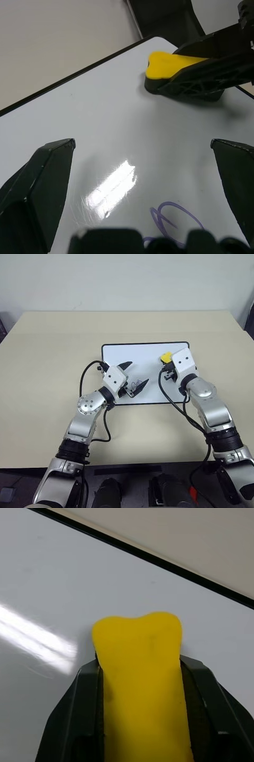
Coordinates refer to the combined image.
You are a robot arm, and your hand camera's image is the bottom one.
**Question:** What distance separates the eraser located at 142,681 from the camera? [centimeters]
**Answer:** ~8.7 cm

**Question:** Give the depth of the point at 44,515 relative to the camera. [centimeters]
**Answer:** ~12.7 cm

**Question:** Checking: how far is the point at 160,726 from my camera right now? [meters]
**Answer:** ~0.080 m

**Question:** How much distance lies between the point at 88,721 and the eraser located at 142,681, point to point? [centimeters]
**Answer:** ~3.0 cm

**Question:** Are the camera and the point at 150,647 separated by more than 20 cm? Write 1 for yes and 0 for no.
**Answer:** 0

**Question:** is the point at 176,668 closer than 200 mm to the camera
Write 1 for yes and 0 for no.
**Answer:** 1

